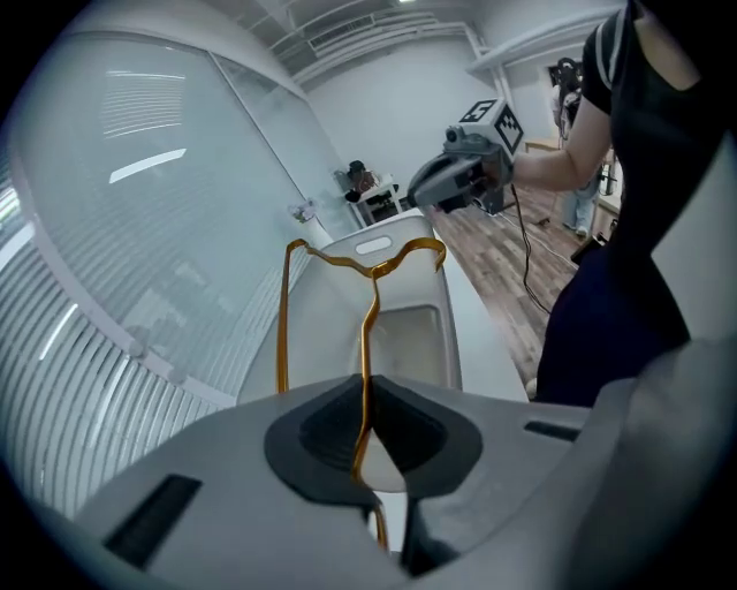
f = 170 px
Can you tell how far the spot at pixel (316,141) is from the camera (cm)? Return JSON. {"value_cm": 159.3}
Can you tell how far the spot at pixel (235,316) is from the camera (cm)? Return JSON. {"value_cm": 42.6}
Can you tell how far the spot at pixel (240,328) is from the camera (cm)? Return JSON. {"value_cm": 42.8}
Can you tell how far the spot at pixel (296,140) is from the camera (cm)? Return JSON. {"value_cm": 111.6}
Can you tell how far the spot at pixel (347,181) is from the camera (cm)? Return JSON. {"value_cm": 233.3}
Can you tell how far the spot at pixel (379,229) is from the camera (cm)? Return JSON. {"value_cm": 33.1}
